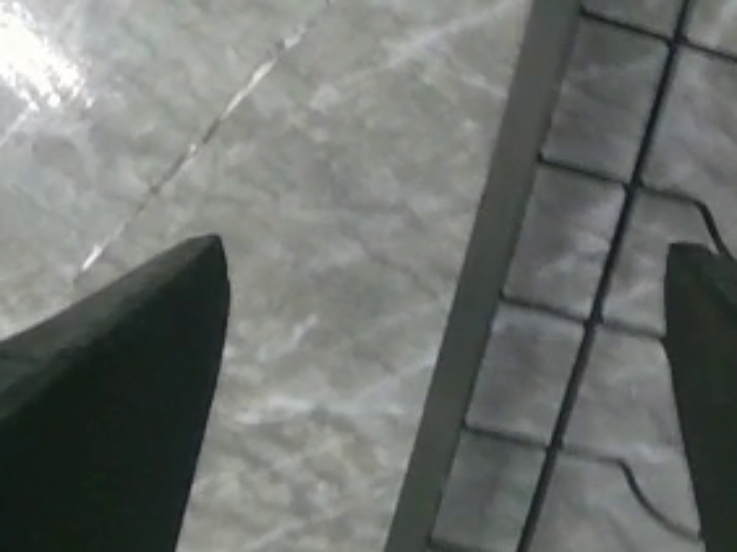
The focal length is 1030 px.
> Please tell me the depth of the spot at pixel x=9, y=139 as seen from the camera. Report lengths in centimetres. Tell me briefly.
Measured from the camera, the spot at pixel x=9, y=139 is 26.5 cm away.
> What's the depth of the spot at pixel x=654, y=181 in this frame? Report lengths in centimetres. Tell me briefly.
Looking through the camera, the spot at pixel x=654, y=181 is about 26.2 cm away.
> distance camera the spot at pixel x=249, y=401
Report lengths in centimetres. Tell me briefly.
From the viewpoint of this photo, the spot at pixel x=249, y=401 is 29.0 cm away.
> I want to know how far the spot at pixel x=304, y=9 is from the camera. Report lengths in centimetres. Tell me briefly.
The depth of the spot at pixel x=304, y=9 is 24.9 cm.
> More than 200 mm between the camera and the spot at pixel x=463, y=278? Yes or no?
Yes
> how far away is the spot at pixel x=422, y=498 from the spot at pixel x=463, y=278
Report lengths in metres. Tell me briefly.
From the spot at pixel x=463, y=278 to the spot at pixel x=422, y=498 it is 0.064 m.
